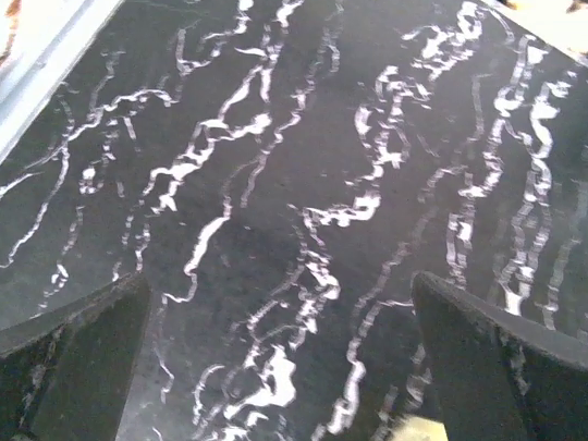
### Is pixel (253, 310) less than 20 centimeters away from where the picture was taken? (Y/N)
N

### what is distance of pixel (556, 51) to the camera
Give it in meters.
0.444 meters

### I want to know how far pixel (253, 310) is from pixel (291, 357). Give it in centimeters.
4.3 centimeters

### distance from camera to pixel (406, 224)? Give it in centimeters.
35.0 centimeters

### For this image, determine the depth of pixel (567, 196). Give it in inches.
15.8 inches

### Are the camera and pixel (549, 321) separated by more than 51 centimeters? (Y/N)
N

